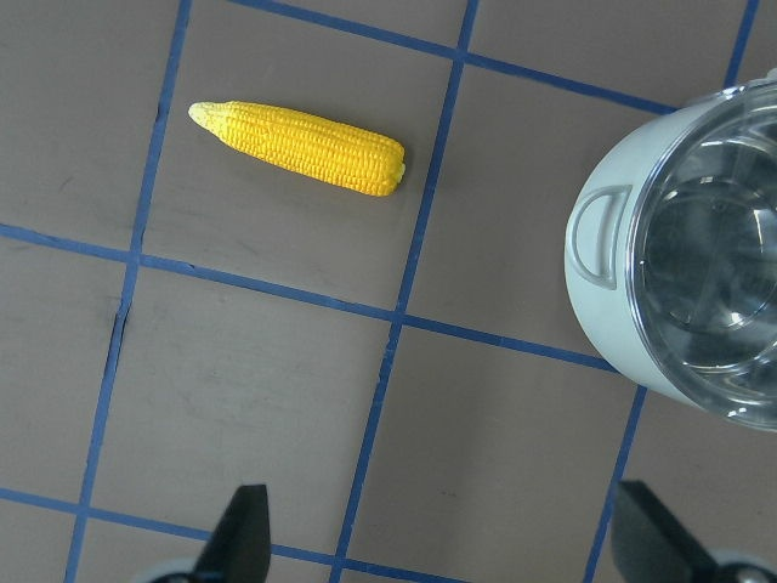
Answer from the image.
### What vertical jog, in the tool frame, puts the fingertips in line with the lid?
up: 2.8 in

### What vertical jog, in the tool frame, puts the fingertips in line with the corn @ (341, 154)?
up: 5.4 in

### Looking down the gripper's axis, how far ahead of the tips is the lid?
12.9 in

